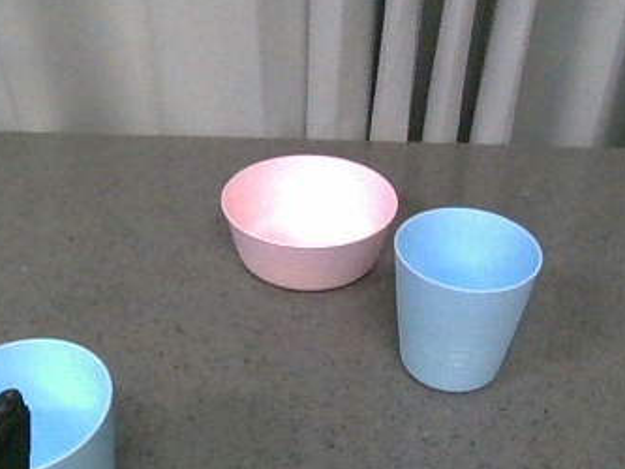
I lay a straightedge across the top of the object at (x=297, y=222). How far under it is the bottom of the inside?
0.04 m.
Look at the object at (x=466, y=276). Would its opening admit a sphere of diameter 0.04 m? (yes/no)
Yes.
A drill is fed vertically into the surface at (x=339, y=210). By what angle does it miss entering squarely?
53°.
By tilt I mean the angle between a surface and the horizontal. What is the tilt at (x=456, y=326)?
80°.
